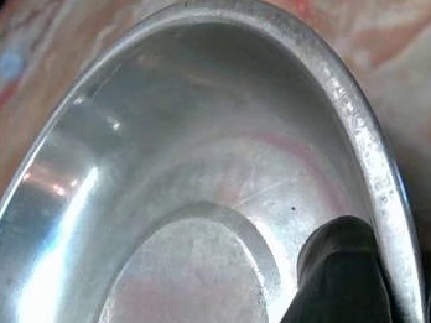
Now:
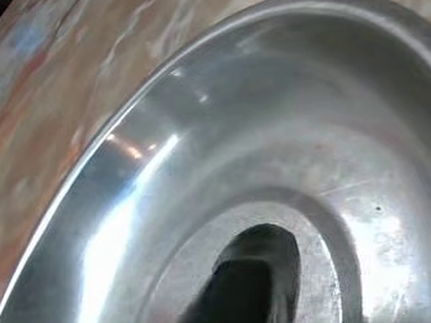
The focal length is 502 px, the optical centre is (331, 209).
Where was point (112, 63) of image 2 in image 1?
hidden
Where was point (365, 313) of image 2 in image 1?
out of view
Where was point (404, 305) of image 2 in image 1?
out of view
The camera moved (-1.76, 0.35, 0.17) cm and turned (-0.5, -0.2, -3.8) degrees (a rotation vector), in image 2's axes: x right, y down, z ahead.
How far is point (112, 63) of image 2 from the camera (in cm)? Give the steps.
In image 1: hidden, so can't triangulate
Depth: about 34.5 cm
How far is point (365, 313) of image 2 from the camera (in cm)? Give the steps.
In image 1: out of view, so can't triangulate
Depth: about 12.7 cm
